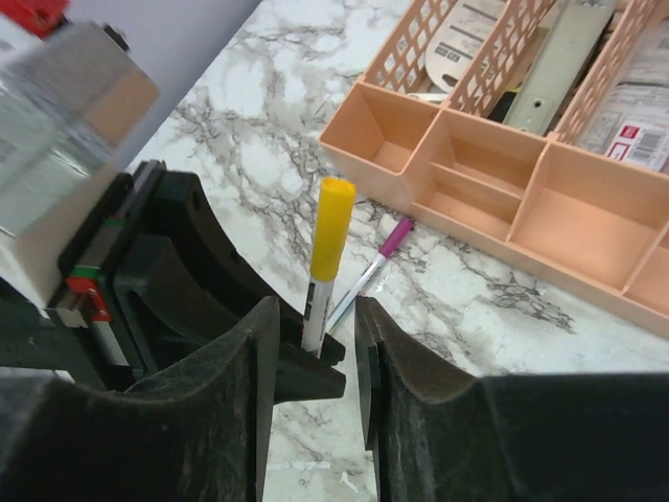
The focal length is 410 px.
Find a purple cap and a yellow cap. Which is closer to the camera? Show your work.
Purple cap: at (405, 225), depth ≈ 37.2 cm
Yellow cap: at (338, 192), depth ≈ 13.3 cm
Comparison: 13.3 < 37.2
Closer: yellow cap
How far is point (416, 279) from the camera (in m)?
0.36
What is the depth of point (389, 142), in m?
0.41
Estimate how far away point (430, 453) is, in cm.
5.3
